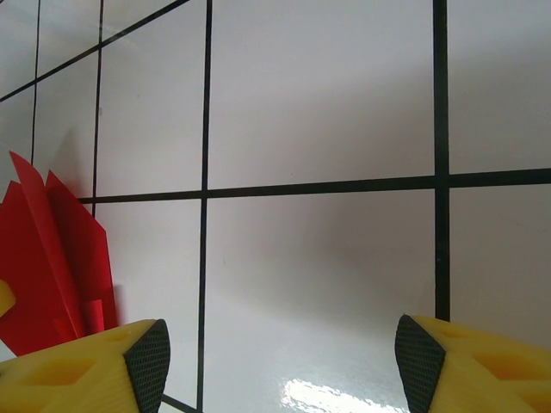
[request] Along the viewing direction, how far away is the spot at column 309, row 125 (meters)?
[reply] ~0.127 meters
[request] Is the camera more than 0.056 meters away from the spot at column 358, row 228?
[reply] yes
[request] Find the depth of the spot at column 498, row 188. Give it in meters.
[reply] ~0.092 meters
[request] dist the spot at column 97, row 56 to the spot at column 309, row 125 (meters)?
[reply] ~0.172 meters
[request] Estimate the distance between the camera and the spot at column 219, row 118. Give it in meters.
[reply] ~0.154 meters
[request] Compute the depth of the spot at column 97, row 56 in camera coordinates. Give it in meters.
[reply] ~0.219 meters
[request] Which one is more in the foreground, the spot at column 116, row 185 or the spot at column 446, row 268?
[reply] the spot at column 446, row 268
